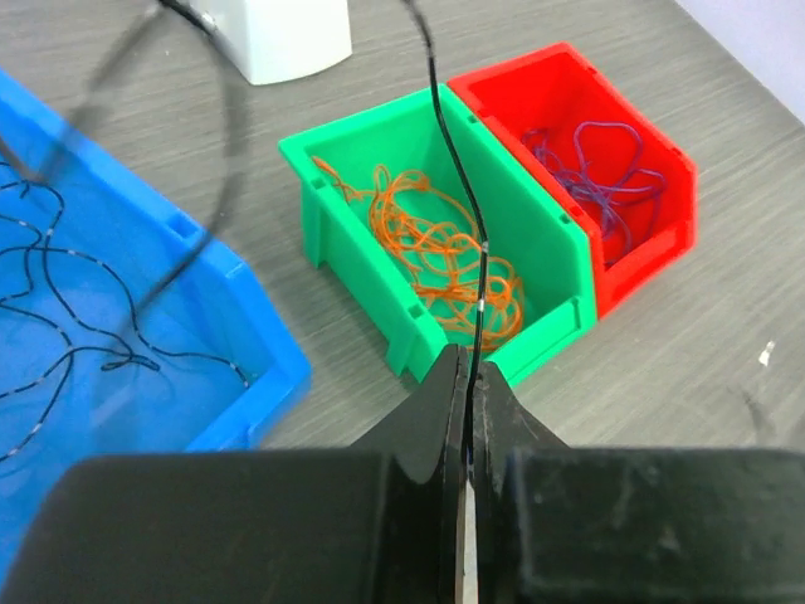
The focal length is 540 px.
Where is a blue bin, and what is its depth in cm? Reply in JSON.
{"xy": [183, 408], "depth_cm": 28.8}
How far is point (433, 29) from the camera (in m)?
0.501
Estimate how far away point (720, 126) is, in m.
0.547
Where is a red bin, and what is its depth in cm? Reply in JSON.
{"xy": [542, 97], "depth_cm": 43.4}
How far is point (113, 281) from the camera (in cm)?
30.8
